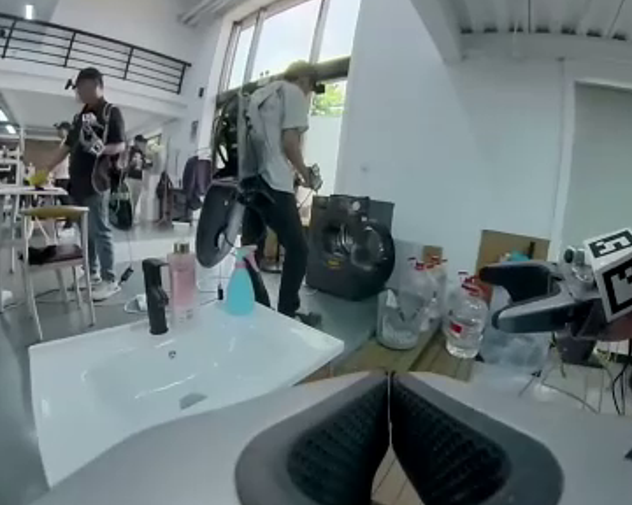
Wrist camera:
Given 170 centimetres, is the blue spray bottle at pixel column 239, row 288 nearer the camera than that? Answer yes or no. yes
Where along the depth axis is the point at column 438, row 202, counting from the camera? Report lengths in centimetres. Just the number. 251.1
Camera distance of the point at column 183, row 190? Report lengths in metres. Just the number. 5.197
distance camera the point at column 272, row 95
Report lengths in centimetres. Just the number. 133.1
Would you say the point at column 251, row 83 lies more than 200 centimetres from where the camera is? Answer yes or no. yes
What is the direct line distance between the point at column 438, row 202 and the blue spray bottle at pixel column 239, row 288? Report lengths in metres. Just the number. 2.339
